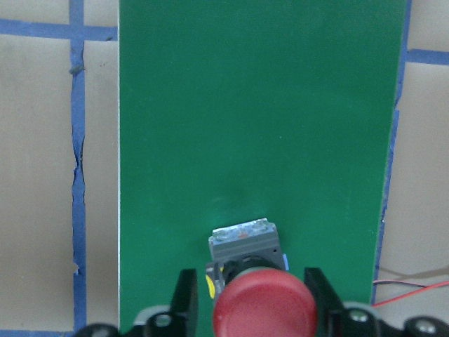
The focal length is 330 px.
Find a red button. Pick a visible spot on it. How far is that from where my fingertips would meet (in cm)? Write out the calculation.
Where the fingertips would meet: at (249, 286), depth ~ 16.0 cm
Red button: at (265, 302), depth ~ 12.3 cm
Ahead = object depth - fingertip depth = 12.3 - 16.0 = -3.7 cm
Right of the fingertips ~ 0.3 cm
Down from the fingertips ~ -0.7 cm
Straight-line distance = sqrt(ahead**2 + right**2 + down**2) = sqrt((-3.7)**2 + 0.3**2 + (-0.7)**2) = 3.8 cm
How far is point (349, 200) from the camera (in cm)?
18.4
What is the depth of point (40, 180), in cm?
24.6
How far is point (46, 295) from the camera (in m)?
0.259
